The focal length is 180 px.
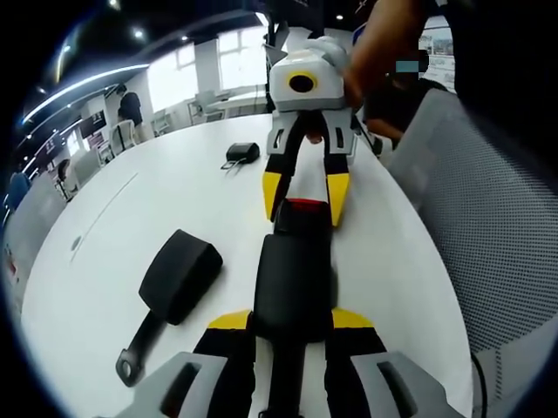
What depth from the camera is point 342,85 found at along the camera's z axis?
14.1cm

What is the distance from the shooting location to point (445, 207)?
0.542ft

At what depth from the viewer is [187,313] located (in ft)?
0.398

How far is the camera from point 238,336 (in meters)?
0.071

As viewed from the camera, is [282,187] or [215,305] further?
[282,187]

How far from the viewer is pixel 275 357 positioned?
9.4 centimetres

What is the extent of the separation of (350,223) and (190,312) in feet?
0.573

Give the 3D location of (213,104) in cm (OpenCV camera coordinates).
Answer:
(-86.2, -138.2, 169.4)

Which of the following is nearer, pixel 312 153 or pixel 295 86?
pixel 295 86

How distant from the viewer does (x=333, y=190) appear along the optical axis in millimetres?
165

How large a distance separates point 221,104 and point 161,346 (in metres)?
2.171

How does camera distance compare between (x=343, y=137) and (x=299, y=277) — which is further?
(x=343, y=137)

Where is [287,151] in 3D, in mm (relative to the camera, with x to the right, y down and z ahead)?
(0, -77, 187)

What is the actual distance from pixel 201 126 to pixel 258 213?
0.652m

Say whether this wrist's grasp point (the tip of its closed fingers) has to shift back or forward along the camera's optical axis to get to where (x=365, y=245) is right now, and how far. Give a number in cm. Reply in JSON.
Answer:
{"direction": "forward", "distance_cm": 4.9}

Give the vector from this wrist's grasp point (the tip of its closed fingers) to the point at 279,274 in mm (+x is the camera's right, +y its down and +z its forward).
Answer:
(-9, -25, 1)

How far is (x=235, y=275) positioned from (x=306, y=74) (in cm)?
19.3

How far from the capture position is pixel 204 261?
0.132m

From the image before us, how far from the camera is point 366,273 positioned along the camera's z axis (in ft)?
0.467

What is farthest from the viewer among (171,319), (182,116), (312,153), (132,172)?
(182,116)

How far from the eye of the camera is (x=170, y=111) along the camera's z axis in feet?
10.535

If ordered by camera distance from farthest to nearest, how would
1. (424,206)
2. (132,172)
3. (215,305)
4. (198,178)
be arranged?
(132,172)
(198,178)
(424,206)
(215,305)

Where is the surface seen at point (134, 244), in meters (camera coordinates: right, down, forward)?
(-0.197, 0.028, 0.177)

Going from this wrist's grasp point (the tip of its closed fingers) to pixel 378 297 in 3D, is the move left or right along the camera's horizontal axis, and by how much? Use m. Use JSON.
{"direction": "right", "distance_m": 0.069}

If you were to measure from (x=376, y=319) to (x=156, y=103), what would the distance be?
17.741 ft

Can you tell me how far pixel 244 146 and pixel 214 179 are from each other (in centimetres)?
8.0

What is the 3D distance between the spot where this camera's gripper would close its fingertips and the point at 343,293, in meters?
0.043
